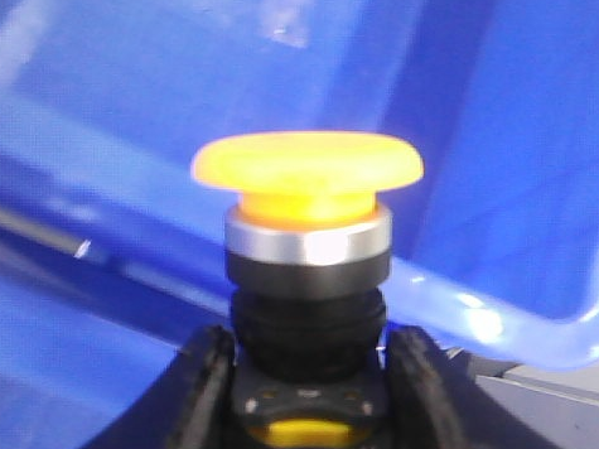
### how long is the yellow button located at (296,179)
Around 1.6 in, longest side.

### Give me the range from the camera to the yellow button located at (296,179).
4.2 in, roughly.

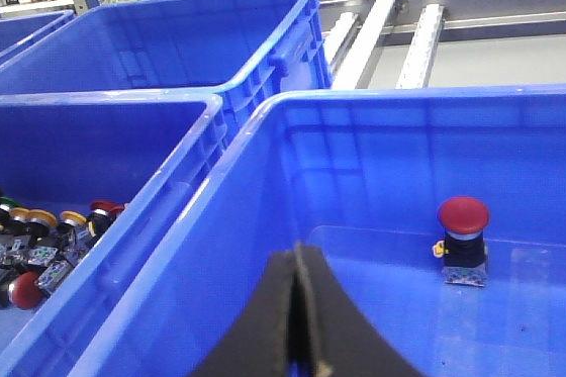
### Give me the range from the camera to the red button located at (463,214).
15.1 in, roughly.

